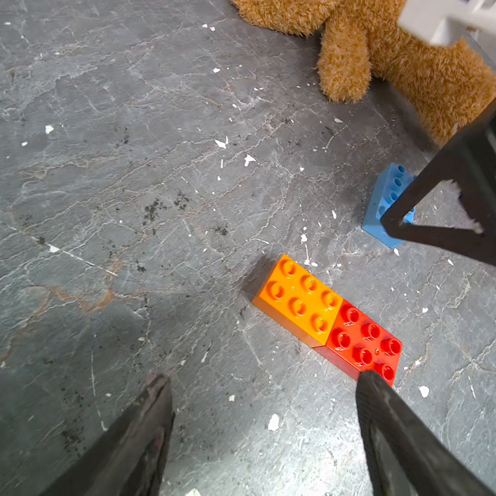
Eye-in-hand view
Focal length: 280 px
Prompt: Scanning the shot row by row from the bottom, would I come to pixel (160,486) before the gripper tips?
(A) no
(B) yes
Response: (B)

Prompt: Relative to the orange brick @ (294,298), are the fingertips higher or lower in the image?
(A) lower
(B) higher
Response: (A)

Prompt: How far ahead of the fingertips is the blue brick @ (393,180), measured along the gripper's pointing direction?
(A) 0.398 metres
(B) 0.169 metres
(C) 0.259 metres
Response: (B)

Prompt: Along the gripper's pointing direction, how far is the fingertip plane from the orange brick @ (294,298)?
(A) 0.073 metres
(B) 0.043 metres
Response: (A)

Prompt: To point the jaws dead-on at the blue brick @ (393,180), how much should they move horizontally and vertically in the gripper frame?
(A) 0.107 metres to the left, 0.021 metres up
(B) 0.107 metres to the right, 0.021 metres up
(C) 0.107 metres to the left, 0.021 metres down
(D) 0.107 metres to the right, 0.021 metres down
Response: (B)

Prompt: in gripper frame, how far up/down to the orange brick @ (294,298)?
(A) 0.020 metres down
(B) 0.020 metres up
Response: (A)

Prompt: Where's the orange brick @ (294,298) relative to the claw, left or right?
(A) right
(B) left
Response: (A)

